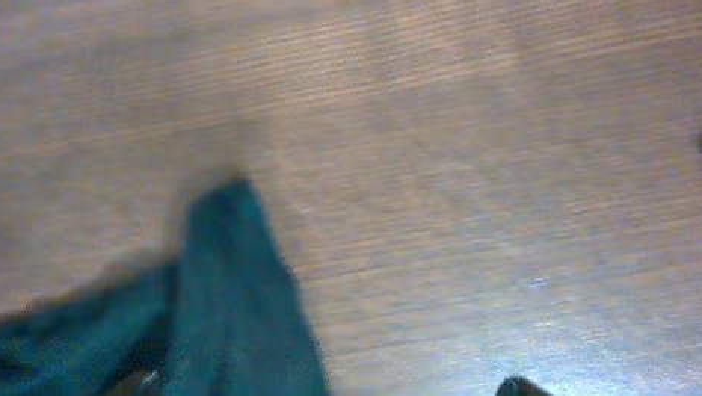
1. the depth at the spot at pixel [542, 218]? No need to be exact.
about 21 cm
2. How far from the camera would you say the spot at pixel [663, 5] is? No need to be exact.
about 22 cm
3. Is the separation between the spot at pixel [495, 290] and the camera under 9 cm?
no
